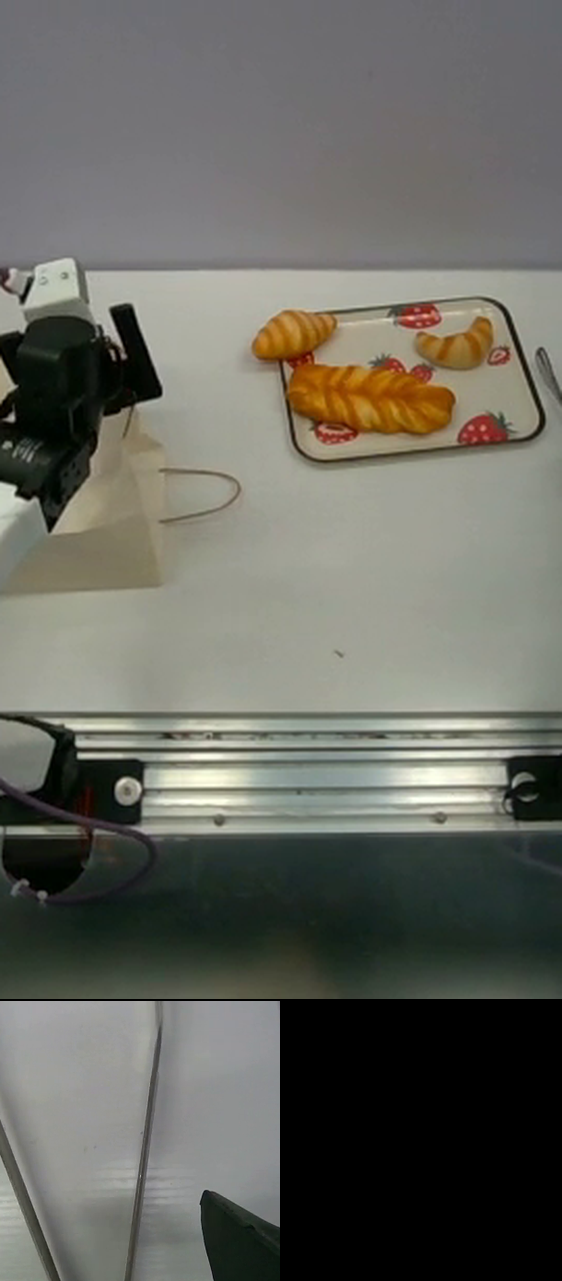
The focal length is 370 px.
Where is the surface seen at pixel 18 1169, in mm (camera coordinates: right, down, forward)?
(-80, 18, 231)

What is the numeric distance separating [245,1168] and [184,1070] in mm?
75

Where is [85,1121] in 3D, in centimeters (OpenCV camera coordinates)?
(-3.6, -1.3, 23.9)

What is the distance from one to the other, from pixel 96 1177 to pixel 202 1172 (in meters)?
0.07

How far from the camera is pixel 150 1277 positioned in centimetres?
22.3

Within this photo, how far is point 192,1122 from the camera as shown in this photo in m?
0.24

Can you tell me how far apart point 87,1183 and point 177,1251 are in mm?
70

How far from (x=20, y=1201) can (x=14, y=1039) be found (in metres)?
0.11

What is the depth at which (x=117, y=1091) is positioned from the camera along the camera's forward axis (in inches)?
9.59

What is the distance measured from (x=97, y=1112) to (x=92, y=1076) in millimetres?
26

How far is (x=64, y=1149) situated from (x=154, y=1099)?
6.7cm

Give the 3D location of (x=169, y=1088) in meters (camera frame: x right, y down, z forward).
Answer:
(0.019, -0.035, 0.246)

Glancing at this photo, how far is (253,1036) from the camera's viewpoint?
0.26m

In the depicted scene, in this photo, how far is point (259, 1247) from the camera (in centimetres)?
9.4

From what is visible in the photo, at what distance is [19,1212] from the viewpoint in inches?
8.90

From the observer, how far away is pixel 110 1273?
0.22m

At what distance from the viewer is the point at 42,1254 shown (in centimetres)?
22.2

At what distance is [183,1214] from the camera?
0.757 ft
